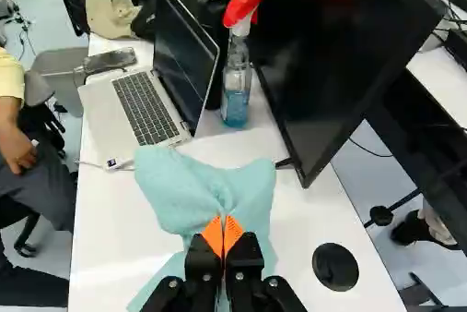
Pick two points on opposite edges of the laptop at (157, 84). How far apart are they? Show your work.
Real size ≈ 36.4 cm
Opposite edges: (100, 157), (202, 28)
Apparent size = √((202 - 100)² + (157 - 28)²) = 164 px
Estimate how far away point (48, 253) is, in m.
1.18
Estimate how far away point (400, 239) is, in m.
1.21
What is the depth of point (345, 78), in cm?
28.9
